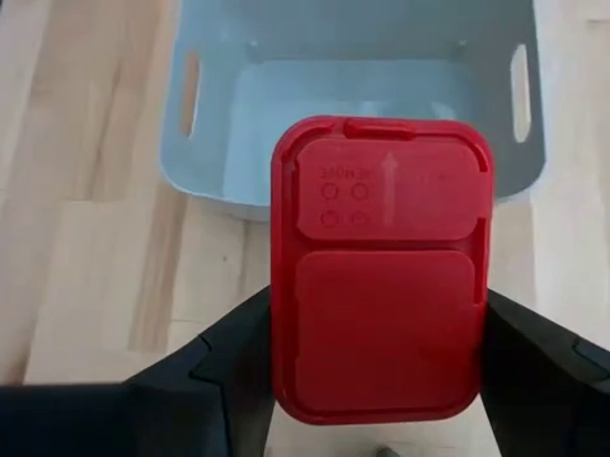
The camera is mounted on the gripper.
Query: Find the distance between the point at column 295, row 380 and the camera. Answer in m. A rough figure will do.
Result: I'd estimate 0.08m.
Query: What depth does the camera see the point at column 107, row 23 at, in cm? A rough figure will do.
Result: Somewhere near 34cm.
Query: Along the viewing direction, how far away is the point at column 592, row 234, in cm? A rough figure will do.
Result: 25cm or so.
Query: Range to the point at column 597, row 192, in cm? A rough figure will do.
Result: 25cm.
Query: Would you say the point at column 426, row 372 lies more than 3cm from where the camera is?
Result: yes
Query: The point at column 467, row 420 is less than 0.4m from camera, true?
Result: yes
